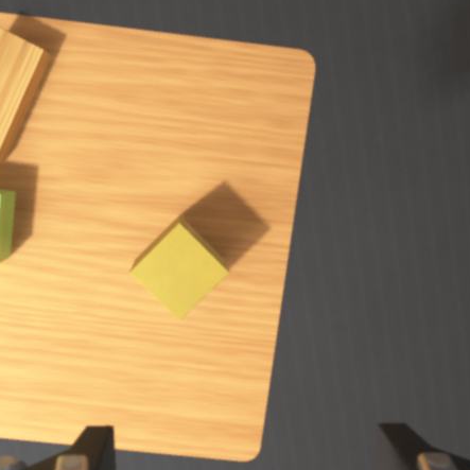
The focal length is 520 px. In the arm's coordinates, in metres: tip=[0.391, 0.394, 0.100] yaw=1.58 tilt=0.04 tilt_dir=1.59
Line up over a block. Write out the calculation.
Block: pixel (179, 267)
Spot straight below the gripper: (206, 280)
Gap right in the picture ≈ -0.017 m
Gap up in the picture ≈ 0.017 m
Picture right, in the arm's axes = (cos(yaw), sin(yaw)) = (cos(1.58), sin(1.58)) = (-0.009, 1.000)
Picture up, in the arm's axes = (-sin(yaw), cos(yaw)) = (-1.000, -0.009)
Move = gap right × picture right + gap up × picture up = -0.017 × (-0.009, 1.000) + 0.017 × (-1.000, -0.009) = (-0.017, -0.017) m
Goal = tip + move = (0.391, 0.394) + (-0.017, -0.017) = (0.374, 0.377) m
Length of the move = √((-0.017)² + (-0.017)²) = 0.024 m
Lined up before the move (within 0.02 m)? 0.024 ≥ 0.02, so no
